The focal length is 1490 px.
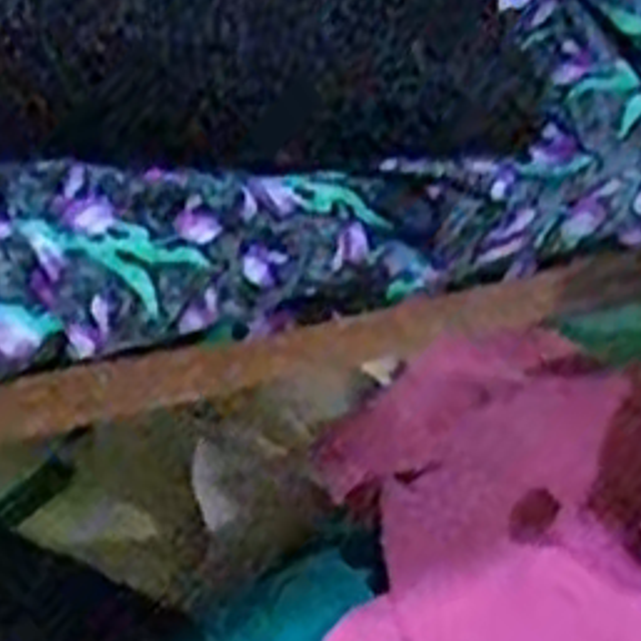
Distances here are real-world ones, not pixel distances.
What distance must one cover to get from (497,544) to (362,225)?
36.6 cm

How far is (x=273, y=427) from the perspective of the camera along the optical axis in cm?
61.8

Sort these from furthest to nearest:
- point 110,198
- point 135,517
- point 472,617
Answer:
1. point 135,517
2. point 472,617
3. point 110,198

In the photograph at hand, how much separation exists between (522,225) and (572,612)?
347 mm

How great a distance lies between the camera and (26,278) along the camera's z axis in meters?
0.204

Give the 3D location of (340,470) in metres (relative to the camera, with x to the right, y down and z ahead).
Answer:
(0.008, 0.061, 0.607)

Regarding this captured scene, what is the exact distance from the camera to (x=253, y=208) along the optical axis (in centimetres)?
21.6

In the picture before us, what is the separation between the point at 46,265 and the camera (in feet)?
0.671

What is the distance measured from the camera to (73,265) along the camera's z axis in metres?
0.205

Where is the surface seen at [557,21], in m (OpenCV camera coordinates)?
(0.039, -0.049, 0.249)

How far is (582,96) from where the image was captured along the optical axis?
0.238 metres

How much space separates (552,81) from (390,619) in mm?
318

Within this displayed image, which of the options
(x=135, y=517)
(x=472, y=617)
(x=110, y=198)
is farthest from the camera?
(x=135, y=517)

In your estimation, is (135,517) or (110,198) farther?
(135,517)

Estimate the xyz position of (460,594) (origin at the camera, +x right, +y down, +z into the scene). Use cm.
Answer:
(5.1, 10.1, 54.4)

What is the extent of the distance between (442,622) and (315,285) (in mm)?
327

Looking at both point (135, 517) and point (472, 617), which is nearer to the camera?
point (472, 617)

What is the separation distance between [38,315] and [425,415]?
42.8cm

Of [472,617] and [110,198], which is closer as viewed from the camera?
[110,198]

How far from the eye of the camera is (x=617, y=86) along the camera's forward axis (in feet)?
0.785

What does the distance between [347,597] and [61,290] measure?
344mm

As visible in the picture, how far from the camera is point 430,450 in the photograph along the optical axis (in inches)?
24.27

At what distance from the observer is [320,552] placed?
548mm
